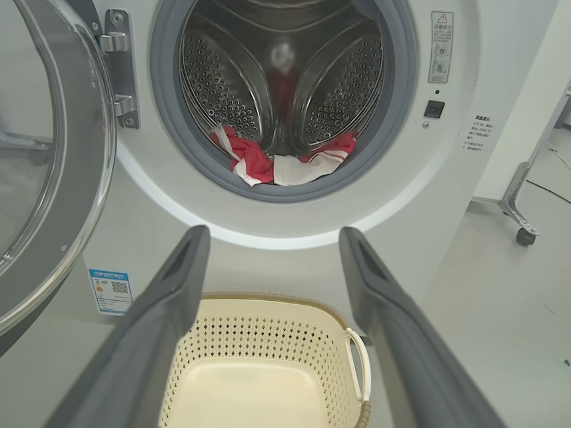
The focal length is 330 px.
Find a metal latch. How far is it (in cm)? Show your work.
Pixel: (115, 42)
Opposite edges: (111, 9), (123, 126)
Size in the image = √((123 - 111)² + (126 - 9)²) = 118 px
Actual size ≈ 13.3 cm
Distance from the camera = focal length × actual size / size in the image = 330 × 13.3 / 118 = 37.2 cm
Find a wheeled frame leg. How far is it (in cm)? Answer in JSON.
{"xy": [527, 233], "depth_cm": 102.3}
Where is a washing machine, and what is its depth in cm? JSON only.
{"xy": [62, 66], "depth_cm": 25.3}
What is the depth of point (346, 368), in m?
0.464
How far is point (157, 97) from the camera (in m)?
0.400
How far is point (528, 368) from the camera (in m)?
0.634
